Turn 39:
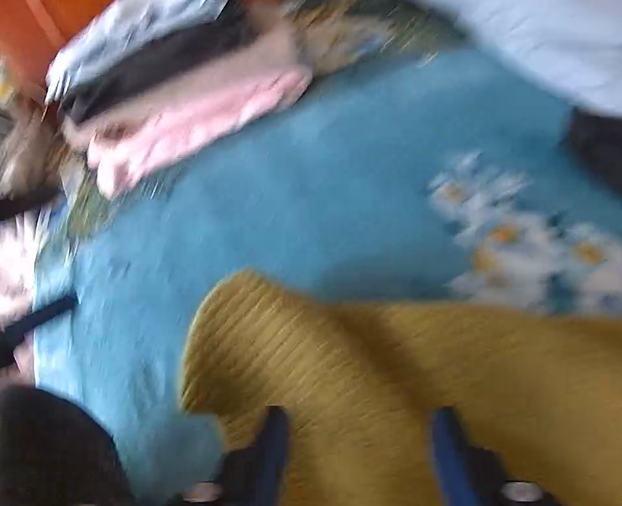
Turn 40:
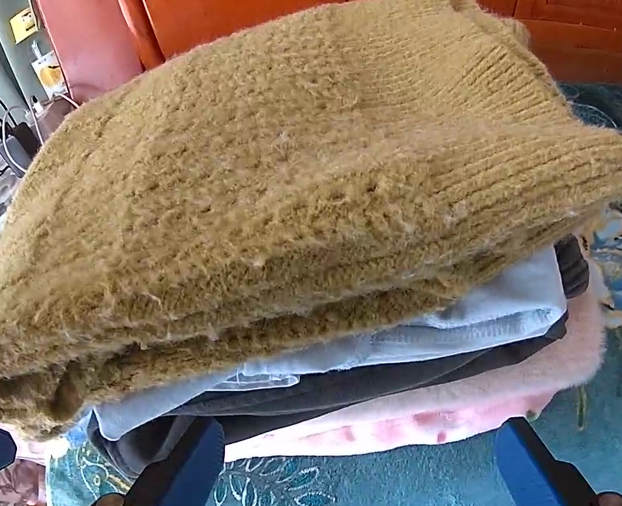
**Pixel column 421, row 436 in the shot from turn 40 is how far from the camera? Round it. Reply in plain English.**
I'd say 22 cm.

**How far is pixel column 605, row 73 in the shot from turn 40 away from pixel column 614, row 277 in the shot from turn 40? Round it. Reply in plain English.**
My estimate is 48 cm.

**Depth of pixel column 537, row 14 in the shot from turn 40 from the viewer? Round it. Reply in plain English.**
It's 46 cm away.

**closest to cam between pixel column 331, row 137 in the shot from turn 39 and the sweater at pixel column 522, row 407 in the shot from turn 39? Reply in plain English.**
I'd say the sweater at pixel column 522, row 407 in the shot from turn 39.

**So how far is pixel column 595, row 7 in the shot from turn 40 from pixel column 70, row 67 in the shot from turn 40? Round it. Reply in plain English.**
The distance is about 80 cm.

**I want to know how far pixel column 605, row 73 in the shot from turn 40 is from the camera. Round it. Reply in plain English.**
Looks like 52 cm.

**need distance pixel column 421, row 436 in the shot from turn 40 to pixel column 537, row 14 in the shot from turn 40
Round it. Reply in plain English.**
60 cm

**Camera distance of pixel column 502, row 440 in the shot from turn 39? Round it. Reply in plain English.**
I'd estimate 19 cm.

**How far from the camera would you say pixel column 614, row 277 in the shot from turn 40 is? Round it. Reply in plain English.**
Estimated at 30 cm.

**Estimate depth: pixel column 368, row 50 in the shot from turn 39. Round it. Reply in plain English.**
52 cm.

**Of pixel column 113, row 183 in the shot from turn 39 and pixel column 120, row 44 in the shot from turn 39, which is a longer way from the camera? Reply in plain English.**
I think pixel column 113, row 183 in the shot from turn 39.

